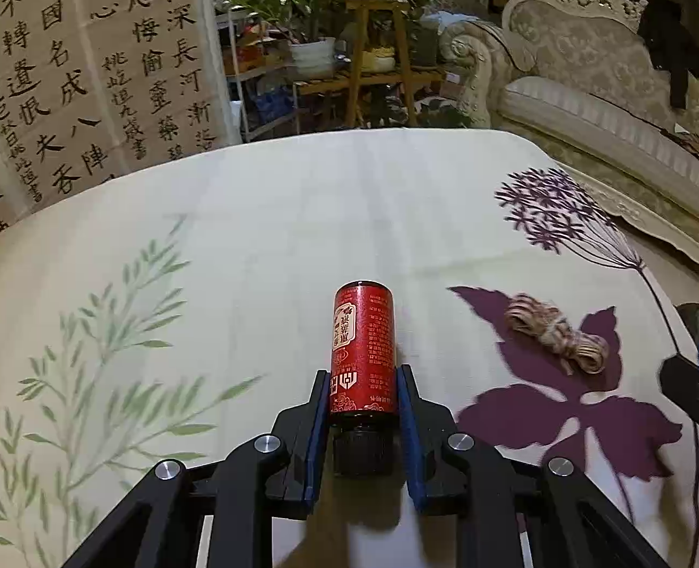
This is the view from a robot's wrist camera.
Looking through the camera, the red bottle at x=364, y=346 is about 11cm away.
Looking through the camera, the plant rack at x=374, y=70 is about 95cm away.
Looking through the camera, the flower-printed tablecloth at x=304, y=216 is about 21cm away.
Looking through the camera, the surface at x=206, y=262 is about 19cm away.
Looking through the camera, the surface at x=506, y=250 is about 18cm away.
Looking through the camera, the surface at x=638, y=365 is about 12cm away.
